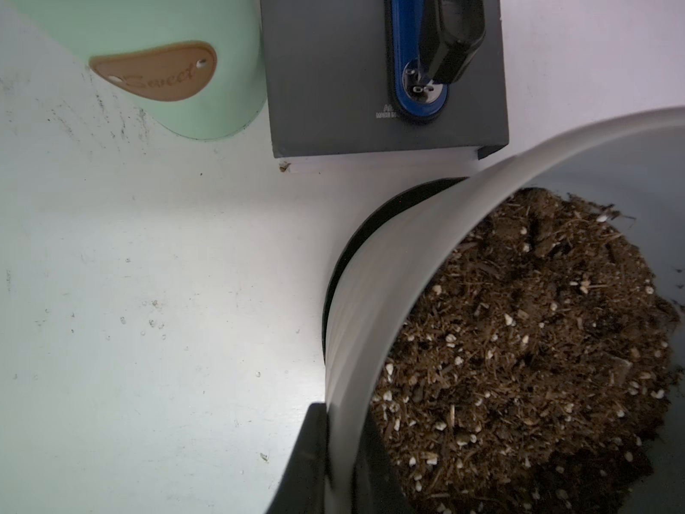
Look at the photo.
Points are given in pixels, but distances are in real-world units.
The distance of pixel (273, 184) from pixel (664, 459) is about 11.3in.
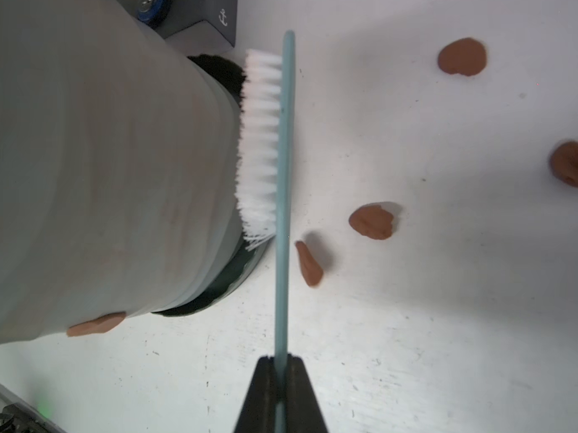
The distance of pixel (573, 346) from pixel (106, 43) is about 9.7in.
